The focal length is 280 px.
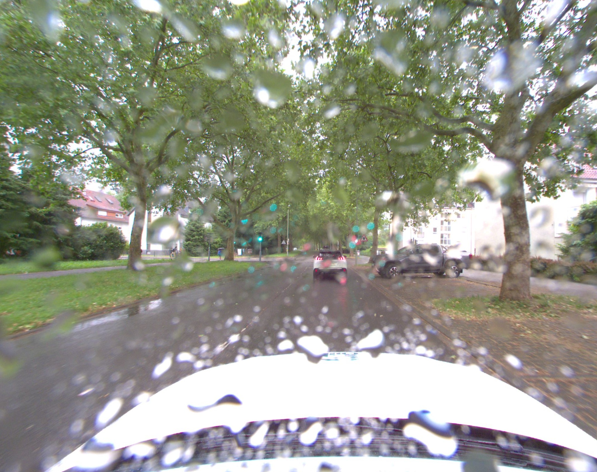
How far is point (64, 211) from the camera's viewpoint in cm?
2868

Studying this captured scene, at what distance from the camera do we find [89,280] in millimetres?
11620

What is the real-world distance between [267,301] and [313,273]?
5.74m

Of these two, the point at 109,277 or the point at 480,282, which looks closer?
the point at 480,282

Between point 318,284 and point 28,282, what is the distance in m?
10.8

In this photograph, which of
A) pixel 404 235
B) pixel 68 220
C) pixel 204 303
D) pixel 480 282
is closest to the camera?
pixel 204 303

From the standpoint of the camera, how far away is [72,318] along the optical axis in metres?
6.72

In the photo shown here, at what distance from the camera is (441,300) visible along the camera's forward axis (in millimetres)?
7194

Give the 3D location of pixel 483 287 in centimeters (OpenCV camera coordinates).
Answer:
(722, 198, 1015)

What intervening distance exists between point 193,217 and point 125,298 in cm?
4546

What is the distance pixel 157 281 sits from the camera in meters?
12.2

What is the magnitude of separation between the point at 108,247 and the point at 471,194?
111ft

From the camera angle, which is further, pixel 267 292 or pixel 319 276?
pixel 319 276

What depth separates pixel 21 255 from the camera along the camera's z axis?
27.1 metres

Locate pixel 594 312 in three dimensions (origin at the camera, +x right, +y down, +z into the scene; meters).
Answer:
(6.39, 1.62, 5.32)

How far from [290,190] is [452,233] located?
38.4m

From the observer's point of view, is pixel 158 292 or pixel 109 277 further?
pixel 109 277

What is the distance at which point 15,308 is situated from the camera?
22.8ft

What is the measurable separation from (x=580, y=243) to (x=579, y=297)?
11780 millimetres

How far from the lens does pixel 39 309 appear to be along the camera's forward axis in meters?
7.10

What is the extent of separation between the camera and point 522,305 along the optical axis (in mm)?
5954

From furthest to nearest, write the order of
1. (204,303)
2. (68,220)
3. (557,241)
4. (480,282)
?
(68,220) → (557,241) → (480,282) → (204,303)

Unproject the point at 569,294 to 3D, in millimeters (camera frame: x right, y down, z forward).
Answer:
(7709, 1639, 7111)
